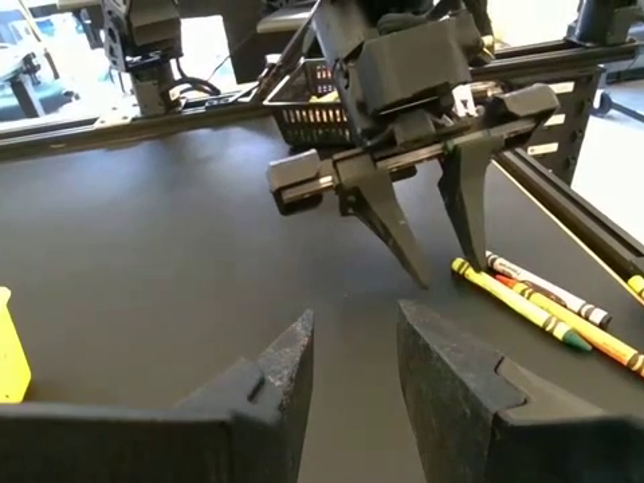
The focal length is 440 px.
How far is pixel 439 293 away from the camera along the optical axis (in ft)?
0.890

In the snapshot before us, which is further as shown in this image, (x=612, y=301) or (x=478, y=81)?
(x=478, y=81)

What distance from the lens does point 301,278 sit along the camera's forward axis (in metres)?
0.297

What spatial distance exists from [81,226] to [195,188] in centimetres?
10.8

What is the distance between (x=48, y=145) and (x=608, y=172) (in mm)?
2082

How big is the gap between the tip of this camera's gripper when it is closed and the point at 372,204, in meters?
0.157

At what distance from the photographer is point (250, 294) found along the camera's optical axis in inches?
11.32

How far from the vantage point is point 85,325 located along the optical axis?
27.8 cm

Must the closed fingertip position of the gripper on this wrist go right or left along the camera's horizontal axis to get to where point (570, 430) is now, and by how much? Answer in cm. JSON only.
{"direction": "right", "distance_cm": 1.9}

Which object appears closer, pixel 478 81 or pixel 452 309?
pixel 452 309

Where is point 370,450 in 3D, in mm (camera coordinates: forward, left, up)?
(193, -21, -93)

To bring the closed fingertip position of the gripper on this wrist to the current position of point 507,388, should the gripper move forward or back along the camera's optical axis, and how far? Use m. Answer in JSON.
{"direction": "back", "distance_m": 0.046}

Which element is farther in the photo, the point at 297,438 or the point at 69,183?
the point at 69,183

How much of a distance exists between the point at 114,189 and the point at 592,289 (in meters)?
0.420

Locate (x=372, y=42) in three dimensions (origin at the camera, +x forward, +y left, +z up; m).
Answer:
(0.219, -0.025, 0.100)

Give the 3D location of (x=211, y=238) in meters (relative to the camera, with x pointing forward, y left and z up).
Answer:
(0.348, 0.090, 0.003)

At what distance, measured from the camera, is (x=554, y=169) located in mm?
658

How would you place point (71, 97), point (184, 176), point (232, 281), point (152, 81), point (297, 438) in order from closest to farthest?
point (297, 438) → point (232, 281) → point (184, 176) → point (152, 81) → point (71, 97)

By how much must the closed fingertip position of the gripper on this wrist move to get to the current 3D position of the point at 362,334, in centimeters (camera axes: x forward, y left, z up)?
(14.0, -1.7, -3.3)

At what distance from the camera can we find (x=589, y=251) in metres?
0.290

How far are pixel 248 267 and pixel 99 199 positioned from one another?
0.694 ft

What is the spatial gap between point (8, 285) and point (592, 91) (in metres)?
0.710

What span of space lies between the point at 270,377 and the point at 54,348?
25.7cm

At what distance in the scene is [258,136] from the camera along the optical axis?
20.27 inches

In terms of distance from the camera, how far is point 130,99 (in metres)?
0.621

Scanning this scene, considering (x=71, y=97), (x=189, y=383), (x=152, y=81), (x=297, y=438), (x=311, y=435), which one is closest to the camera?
(x=297, y=438)

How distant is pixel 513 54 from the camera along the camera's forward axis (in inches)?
23.83
